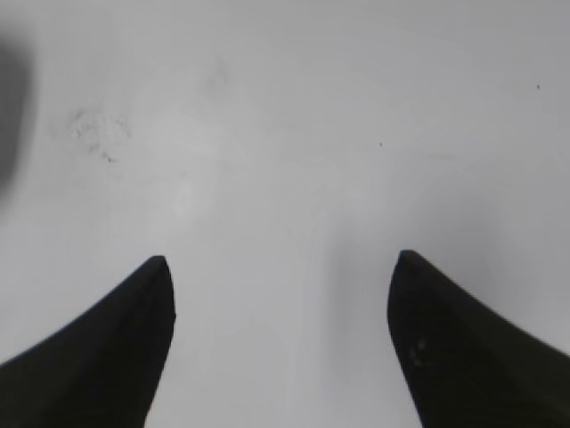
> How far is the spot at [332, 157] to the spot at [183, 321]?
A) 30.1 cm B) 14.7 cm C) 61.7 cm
B
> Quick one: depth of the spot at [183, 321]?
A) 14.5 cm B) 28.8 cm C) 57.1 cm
B
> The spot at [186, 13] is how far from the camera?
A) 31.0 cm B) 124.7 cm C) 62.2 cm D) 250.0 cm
A
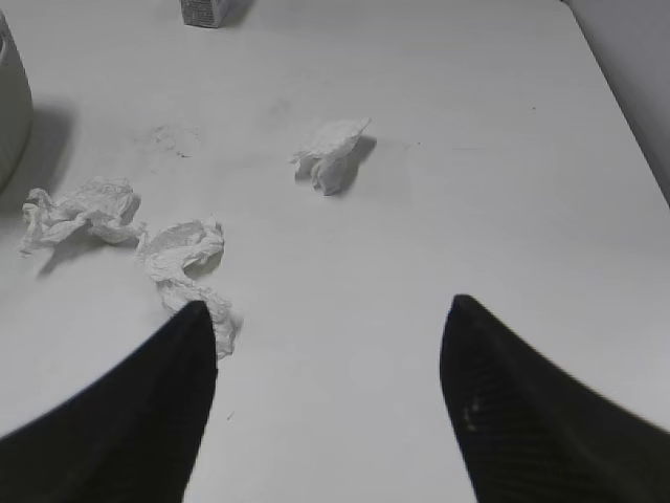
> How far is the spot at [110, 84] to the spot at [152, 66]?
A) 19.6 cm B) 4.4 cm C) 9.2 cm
B
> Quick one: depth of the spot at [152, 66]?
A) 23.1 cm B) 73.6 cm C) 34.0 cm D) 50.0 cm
D
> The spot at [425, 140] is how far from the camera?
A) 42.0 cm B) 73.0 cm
A
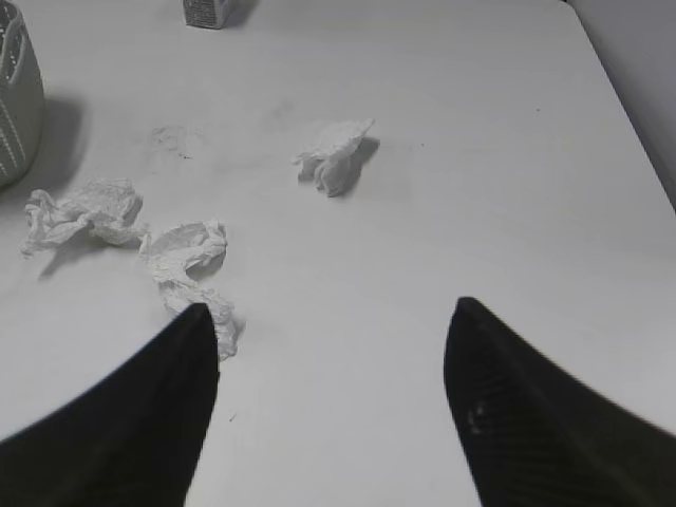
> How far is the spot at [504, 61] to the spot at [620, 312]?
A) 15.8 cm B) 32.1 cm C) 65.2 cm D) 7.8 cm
B
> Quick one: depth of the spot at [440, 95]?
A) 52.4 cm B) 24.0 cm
A
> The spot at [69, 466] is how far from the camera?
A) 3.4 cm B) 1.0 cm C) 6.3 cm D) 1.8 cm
C
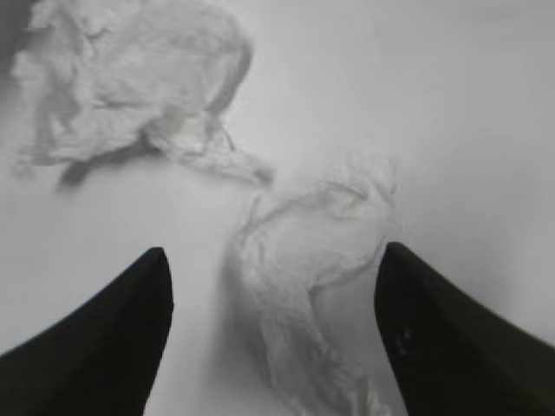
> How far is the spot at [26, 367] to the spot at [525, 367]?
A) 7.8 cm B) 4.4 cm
A
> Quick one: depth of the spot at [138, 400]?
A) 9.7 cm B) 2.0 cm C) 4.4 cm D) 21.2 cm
A
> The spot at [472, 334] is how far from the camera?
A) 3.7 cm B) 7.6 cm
B
